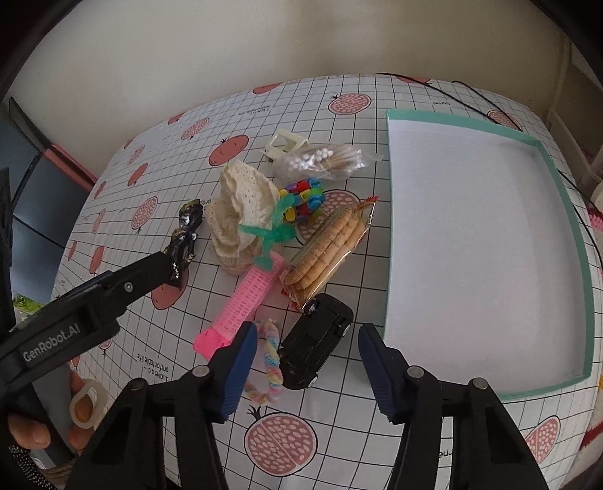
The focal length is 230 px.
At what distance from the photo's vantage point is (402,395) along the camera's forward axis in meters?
0.07

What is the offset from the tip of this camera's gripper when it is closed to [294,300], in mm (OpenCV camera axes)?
(-10, -12, 39)

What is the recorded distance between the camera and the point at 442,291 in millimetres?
162

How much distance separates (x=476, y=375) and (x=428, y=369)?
0.146 feet

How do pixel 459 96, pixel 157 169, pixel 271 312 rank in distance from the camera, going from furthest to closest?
pixel 157 169, pixel 459 96, pixel 271 312

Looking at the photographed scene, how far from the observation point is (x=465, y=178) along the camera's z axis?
0.19 metres

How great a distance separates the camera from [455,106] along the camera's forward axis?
9.18 inches

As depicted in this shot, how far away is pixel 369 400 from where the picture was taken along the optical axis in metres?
0.15

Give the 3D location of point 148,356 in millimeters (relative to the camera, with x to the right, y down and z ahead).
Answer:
(-189, 109, 218)

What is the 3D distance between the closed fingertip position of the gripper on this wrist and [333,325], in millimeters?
33

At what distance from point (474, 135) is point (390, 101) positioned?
0.14m

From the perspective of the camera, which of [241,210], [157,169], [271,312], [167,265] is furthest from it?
[157,169]

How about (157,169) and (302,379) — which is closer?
(302,379)

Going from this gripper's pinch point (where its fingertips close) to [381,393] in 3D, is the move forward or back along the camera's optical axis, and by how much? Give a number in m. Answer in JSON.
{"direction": "back", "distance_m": 0.053}

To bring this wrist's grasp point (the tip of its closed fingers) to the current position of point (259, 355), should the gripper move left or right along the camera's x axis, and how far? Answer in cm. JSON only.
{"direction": "left", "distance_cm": 4.1}

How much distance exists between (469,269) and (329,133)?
228 mm

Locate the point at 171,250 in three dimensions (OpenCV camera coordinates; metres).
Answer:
(-0.149, -0.018, 0.227)

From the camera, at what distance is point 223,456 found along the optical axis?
0.512 feet

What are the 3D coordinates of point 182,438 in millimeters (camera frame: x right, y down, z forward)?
(-34, 47, 44)

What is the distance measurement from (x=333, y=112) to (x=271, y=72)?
0.932ft

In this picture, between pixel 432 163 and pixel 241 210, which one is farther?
pixel 432 163

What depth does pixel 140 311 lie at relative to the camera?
24.5 centimetres

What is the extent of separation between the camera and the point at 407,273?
176 millimetres

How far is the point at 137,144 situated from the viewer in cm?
50.3

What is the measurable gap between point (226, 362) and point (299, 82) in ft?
1.55

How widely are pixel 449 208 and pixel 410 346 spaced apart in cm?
13.0

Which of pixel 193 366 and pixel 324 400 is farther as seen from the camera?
pixel 193 366
